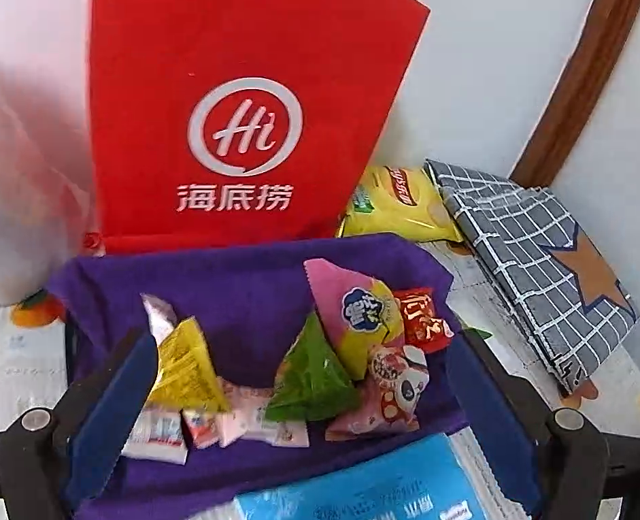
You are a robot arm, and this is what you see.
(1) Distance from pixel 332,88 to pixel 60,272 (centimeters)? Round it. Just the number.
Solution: 26
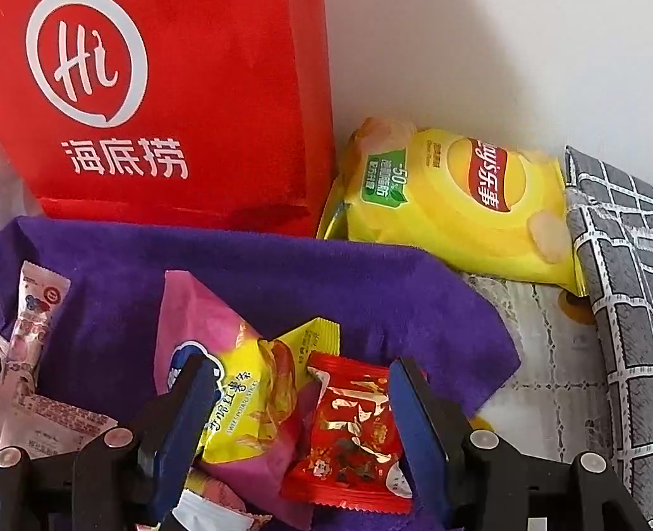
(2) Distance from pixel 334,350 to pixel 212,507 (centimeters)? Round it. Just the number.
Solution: 10
